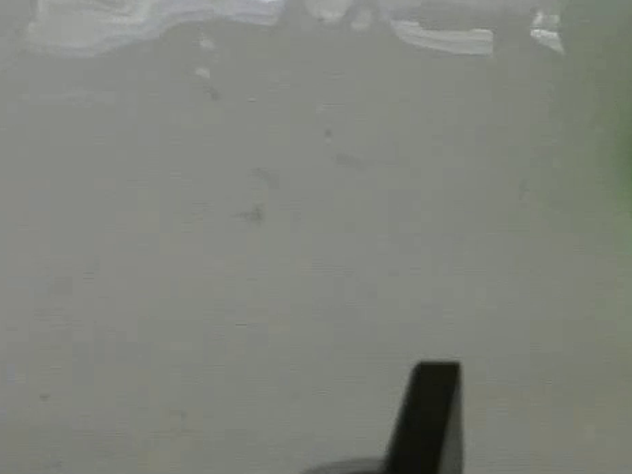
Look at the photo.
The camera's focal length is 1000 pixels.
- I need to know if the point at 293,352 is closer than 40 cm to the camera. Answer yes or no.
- Yes.
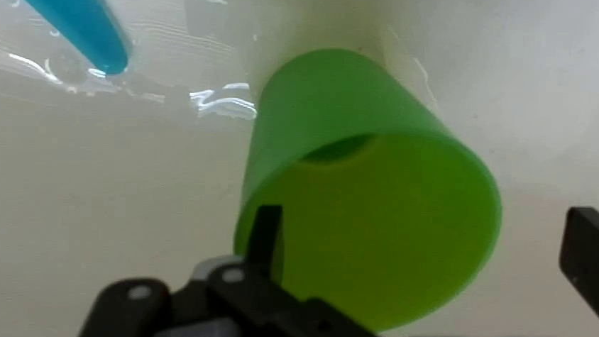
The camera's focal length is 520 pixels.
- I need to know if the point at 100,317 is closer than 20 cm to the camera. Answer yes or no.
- Yes.
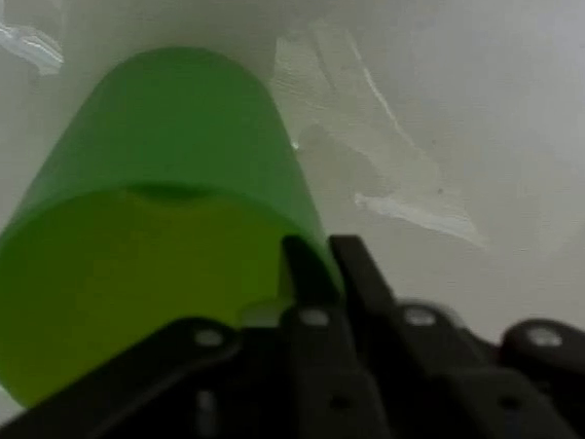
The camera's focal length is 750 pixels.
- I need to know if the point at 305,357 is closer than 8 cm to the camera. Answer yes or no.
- No.
